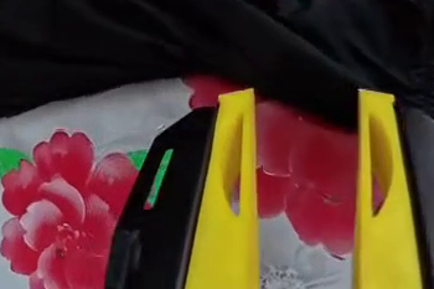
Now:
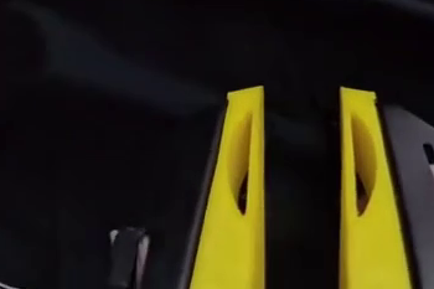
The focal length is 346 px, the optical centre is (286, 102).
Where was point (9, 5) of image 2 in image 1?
out of view
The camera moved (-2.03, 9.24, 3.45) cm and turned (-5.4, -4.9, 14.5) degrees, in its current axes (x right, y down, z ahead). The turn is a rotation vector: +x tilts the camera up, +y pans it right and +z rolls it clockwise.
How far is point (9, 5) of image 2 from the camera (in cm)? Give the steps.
Same point in image 1: out of view, so can't triangulate
Depth ≈ 19.9 cm
